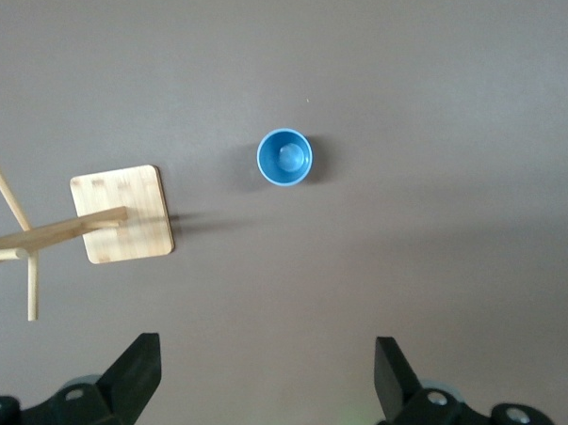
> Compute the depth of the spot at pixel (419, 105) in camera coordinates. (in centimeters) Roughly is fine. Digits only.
59
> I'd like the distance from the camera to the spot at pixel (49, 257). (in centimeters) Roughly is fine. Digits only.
68
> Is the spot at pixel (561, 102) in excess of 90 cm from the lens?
no
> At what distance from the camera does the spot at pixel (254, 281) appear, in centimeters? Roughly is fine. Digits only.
66
